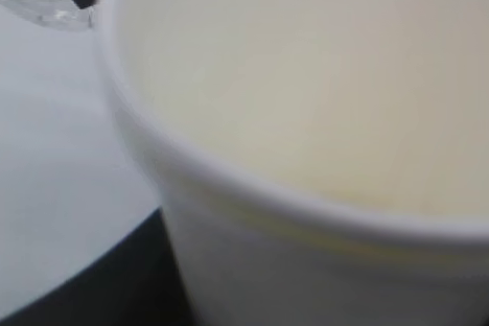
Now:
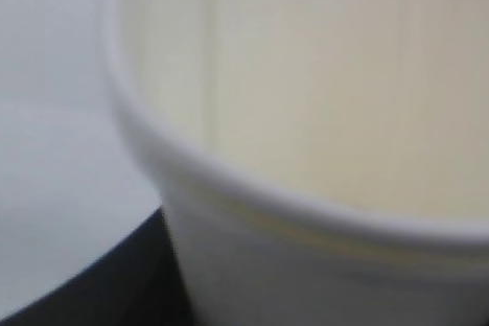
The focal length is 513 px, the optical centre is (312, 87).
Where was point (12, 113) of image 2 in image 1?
[101, 73]
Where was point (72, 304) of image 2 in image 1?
on the gripper
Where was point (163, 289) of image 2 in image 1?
on the gripper
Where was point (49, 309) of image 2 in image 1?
on the gripper
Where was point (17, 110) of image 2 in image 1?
[105, 71]
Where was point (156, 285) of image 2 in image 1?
on the gripper
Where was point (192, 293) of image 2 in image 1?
on the gripper
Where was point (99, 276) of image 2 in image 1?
on the gripper
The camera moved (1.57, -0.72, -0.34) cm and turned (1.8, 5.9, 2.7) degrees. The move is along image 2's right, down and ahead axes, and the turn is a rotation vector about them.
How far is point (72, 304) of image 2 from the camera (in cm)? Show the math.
Same point in image 1: it moves with the camera, so can't triangulate
Depth ≈ 7.3 cm
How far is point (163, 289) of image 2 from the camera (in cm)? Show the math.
Same point in image 1: it moves with the camera, so can't triangulate
Depth ≈ 8.2 cm
